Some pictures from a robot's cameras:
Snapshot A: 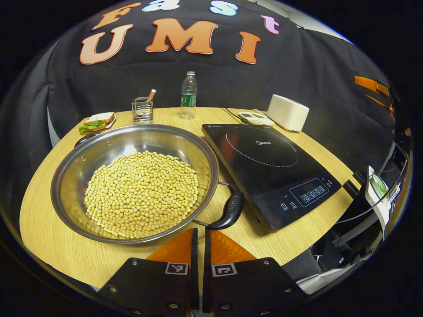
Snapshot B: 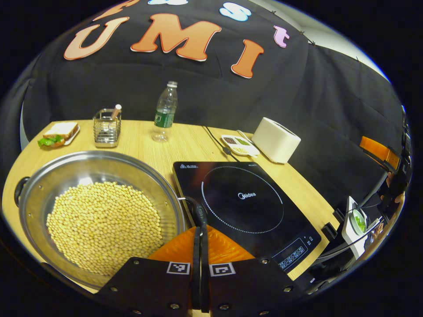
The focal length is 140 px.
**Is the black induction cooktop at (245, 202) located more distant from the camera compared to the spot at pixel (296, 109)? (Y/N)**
N

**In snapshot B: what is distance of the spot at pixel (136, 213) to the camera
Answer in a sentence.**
From where the picture was taken, the spot at pixel (136, 213) is about 19.4 centimetres away.

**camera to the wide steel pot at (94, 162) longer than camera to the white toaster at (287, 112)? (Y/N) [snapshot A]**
N

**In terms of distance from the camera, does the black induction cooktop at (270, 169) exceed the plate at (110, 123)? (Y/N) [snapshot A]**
N

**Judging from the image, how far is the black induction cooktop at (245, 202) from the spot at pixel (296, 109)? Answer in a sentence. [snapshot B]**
The distance from the black induction cooktop at (245, 202) to the spot at pixel (296, 109) is 105.0 centimetres.

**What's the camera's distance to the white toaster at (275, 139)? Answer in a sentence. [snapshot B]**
The white toaster at (275, 139) lies at roughly 57.7 centimetres from the camera.

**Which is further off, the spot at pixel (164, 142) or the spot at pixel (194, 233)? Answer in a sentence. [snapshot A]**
Depth comparison of the spot at pixel (164, 142) and the spot at pixel (194, 233): the farther is the spot at pixel (164, 142).

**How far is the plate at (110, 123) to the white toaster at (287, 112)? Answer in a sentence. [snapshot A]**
The plate at (110, 123) and the white toaster at (287, 112) sit about 78.2 centimetres from each other.

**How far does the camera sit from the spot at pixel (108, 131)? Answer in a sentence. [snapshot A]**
The spot at pixel (108, 131) lies at roughly 23.9 centimetres from the camera.

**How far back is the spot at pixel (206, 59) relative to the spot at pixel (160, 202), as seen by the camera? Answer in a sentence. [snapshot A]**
Along the optical axis, the spot at pixel (206, 59) lies beyond the spot at pixel (160, 202) by 40.0 centimetres.

